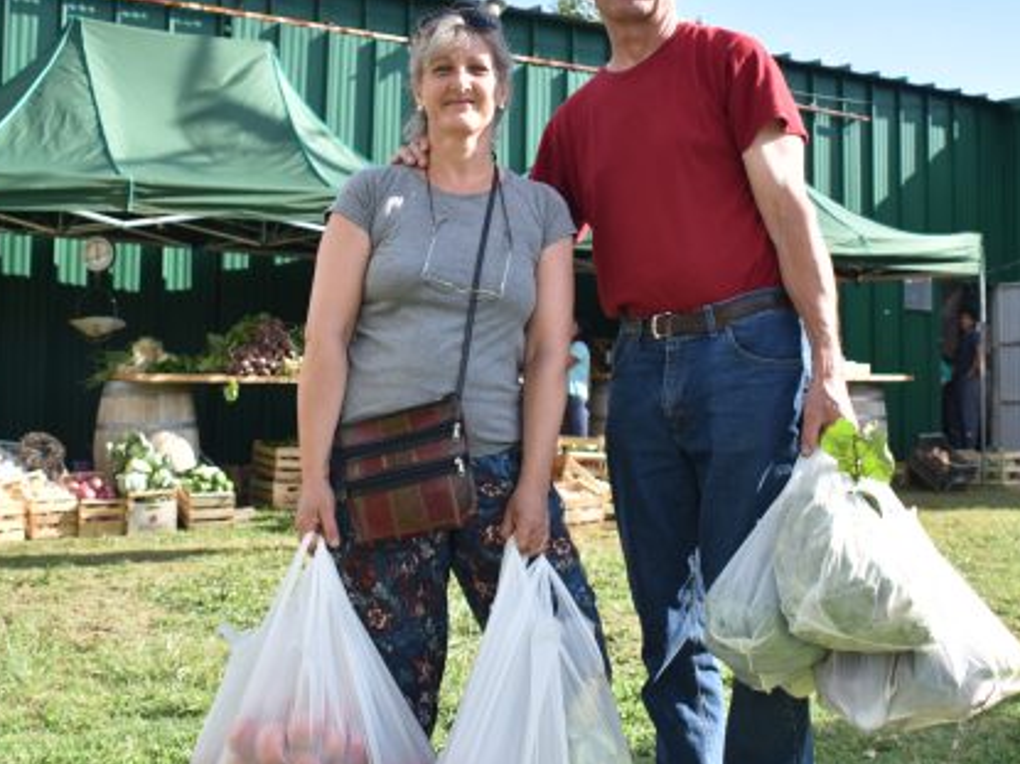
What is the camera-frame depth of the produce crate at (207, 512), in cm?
869.5
